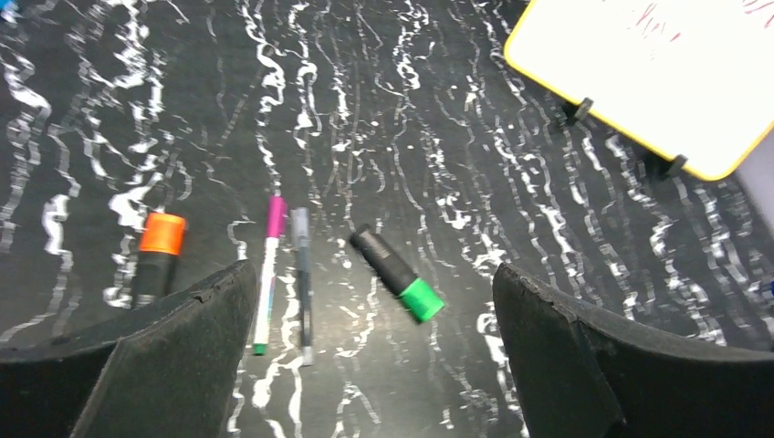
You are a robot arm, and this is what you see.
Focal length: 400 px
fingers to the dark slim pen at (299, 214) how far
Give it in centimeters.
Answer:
23.6 centimeters
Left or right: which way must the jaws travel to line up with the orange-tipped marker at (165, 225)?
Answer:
Left
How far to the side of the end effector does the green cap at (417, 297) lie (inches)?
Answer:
1.5 inches right
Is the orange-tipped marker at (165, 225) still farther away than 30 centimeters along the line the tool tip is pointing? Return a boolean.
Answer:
False
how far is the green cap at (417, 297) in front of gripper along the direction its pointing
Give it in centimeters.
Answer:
9.8 centimeters
